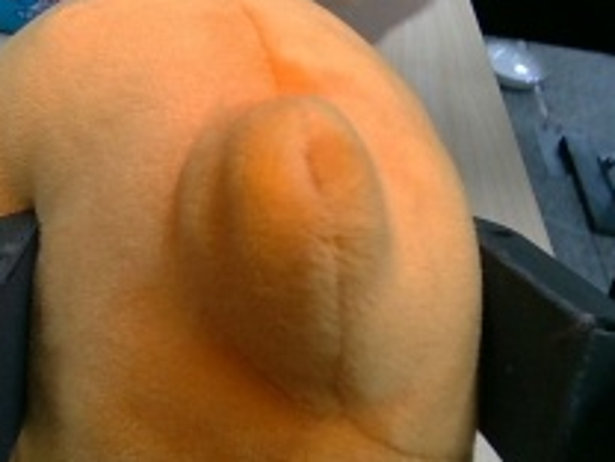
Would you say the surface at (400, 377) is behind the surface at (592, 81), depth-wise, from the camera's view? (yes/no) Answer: No.
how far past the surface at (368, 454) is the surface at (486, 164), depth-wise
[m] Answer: Around 0.214 metres.
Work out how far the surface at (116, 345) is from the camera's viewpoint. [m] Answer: Around 0.077 metres.
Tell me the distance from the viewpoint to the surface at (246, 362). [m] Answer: Around 0.077 metres.
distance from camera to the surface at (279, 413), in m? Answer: Around 0.076 metres.
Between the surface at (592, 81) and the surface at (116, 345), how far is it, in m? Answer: Around 1.836 metres.
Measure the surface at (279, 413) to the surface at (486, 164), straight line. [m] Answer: Around 0.233 metres.
